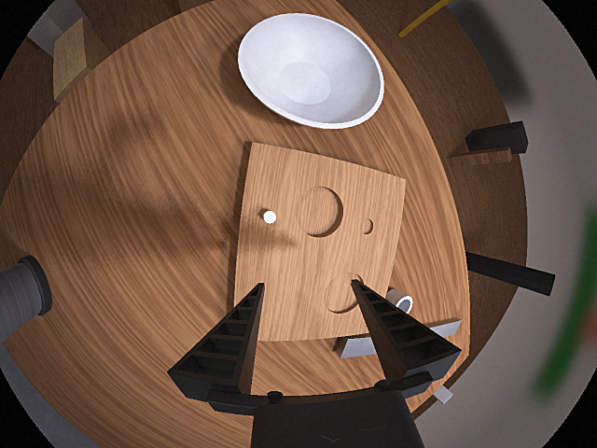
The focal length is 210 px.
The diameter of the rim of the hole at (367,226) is 0.7 in.
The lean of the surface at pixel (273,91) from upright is 51°.
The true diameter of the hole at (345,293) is 2.0 in.
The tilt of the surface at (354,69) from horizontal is 46°.
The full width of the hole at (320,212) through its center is 1.9 in.
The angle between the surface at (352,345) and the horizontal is 0°.
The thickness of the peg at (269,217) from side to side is 0.4 in.
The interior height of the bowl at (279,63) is 1.7 in.
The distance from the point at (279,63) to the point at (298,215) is 6.5 in.
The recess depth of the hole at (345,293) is 0.2 in.
